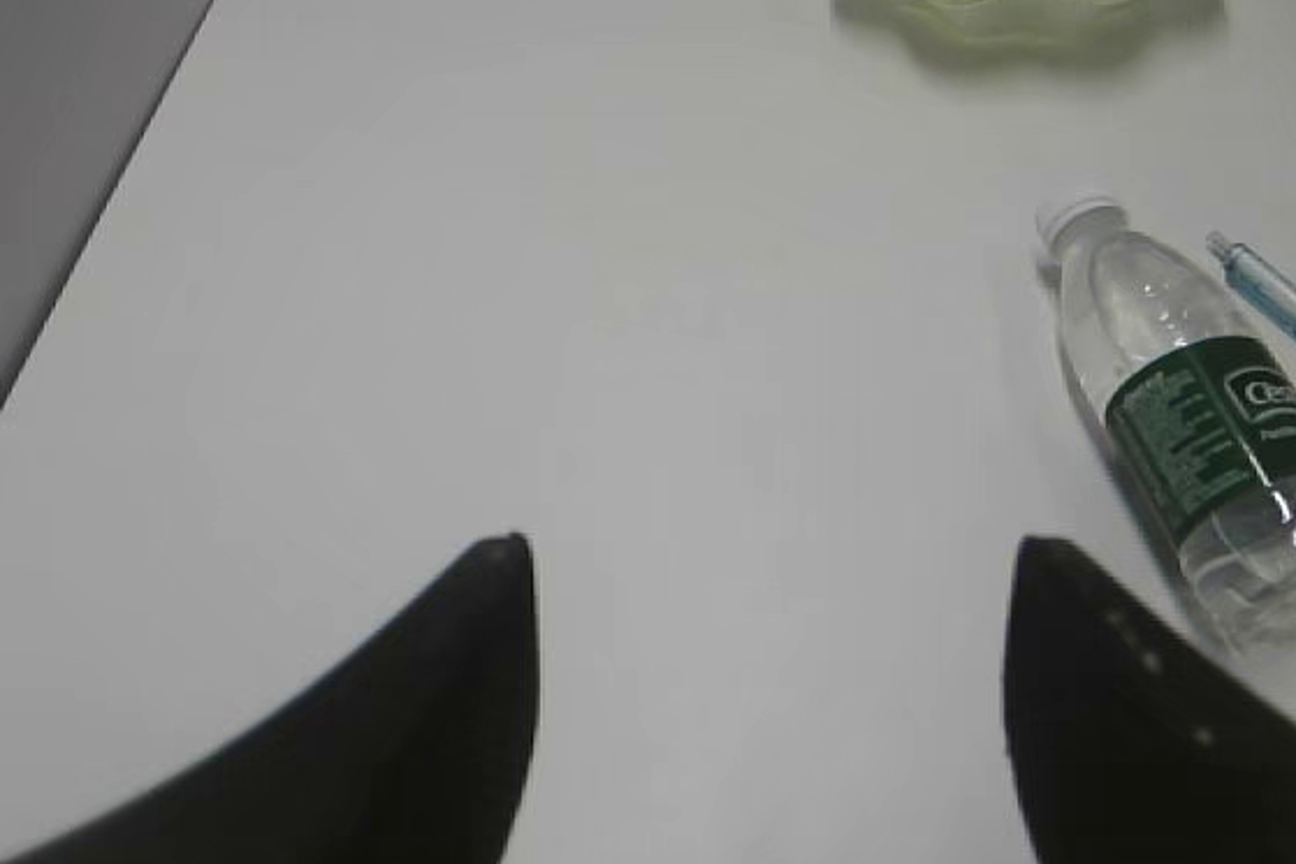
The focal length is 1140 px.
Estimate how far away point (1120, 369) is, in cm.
38.6
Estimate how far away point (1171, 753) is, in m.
0.079
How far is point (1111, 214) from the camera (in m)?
0.431
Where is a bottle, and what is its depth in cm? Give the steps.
Pixel: (1280, 533)
Endpoints: (1123, 454), (1278, 366)
Apparent size = √((1278 - 1123)² + (454 - 366)²) = 178 px
Real size ≈ 5.5 cm
Distance = focal length · real size / apparent size = 1140 · 5.5 / 178 = 35.2 cm
